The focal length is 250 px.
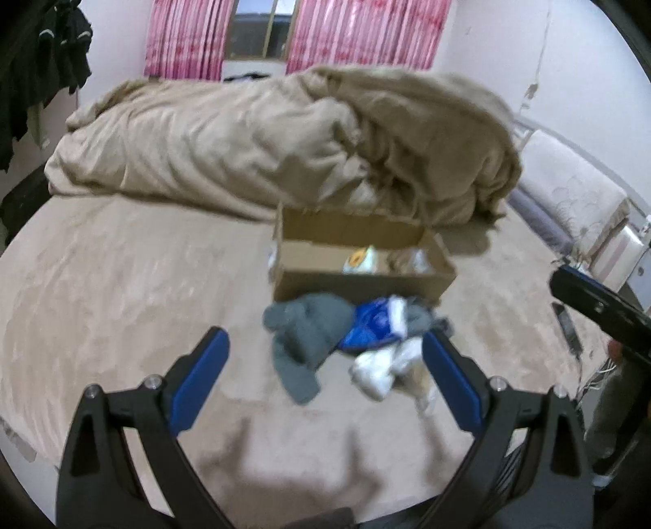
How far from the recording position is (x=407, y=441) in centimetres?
20.6

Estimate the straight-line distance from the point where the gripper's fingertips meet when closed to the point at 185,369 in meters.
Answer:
0.075

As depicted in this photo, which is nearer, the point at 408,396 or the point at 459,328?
the point at 408,396

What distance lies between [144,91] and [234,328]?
0.750 metres

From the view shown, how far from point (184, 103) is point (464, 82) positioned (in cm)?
57.5

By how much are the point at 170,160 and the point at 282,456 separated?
0.474 metres

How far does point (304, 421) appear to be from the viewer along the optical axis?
0.677 feet

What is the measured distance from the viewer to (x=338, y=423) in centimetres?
21.2

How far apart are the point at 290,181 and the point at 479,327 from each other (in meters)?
0.396

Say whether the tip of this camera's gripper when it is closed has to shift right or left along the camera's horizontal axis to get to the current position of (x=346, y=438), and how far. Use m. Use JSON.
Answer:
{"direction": "right", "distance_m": 0.022}

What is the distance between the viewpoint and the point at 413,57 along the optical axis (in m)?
1.910

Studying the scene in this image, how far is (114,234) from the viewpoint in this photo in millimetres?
317

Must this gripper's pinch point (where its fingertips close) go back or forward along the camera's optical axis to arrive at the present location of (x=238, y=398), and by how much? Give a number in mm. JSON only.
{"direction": "forward", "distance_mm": 76}

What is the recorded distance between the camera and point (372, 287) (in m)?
0.305

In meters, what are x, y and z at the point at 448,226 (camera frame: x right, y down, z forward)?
(0.329, -0.096, 0.596)

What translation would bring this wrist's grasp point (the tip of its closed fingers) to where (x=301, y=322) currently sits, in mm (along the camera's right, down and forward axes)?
(-22, 24, 114)

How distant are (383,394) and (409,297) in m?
0.141

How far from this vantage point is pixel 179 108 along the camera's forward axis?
39.0 centimetres

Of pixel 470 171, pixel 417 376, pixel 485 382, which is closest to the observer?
pixel 485 382

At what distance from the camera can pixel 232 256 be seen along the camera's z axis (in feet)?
1.132

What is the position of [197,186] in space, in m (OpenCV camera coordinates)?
(-0.222, -0.135, 0.387)

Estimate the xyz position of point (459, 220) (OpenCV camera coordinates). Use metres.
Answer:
(0.360, -0.114, 0.585)

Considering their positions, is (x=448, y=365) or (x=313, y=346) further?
(x=313, y=346)

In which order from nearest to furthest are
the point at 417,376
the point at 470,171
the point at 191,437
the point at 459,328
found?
the point at 191,437
the point at 417,376
the point at 459,328
the point at 470,171

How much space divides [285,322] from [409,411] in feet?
0.565

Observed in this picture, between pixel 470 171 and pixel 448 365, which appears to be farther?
pixel 470 171

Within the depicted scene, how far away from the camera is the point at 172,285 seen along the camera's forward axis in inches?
11.11
